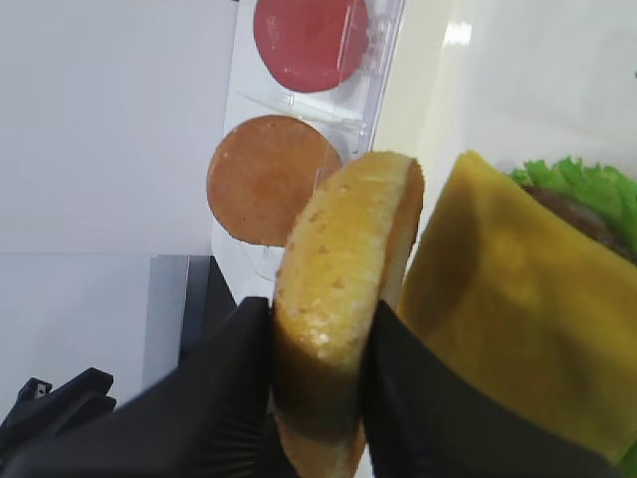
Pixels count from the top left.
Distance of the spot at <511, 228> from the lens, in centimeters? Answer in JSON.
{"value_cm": 15.2}
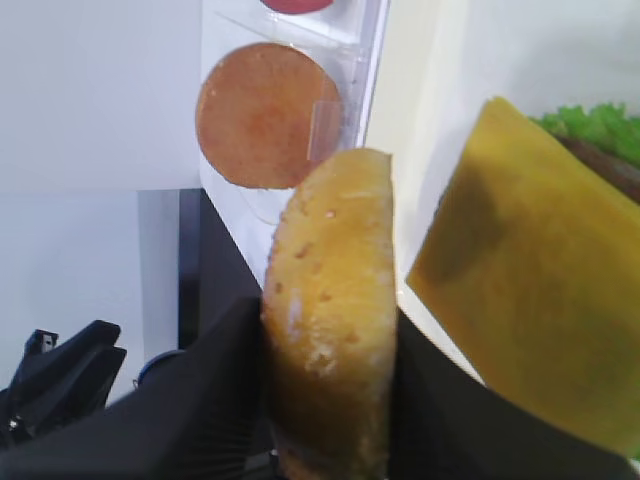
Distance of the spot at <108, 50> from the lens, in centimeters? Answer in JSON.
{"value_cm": 68.1}
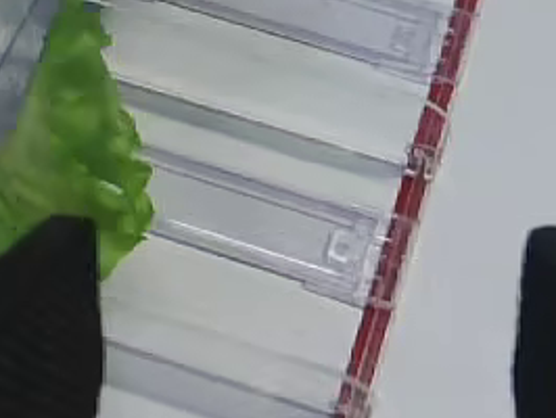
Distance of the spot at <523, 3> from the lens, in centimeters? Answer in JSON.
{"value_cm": 46.1}
